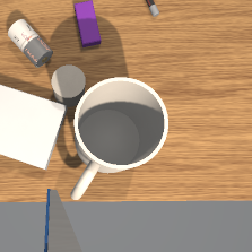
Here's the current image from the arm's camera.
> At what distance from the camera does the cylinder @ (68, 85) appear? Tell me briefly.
33.5 centimetres or so.
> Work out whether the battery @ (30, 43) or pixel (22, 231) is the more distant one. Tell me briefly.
It would be pixel (22, 231).
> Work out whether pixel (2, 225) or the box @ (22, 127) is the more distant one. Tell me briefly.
Looks like pixel (2, 225).
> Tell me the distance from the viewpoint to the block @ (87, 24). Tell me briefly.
I'd say 38.2 centimetres.
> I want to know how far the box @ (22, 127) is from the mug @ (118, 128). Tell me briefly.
roughly 10.6 centimetres
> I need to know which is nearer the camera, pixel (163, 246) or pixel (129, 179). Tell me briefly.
It's pixel (129, 179).
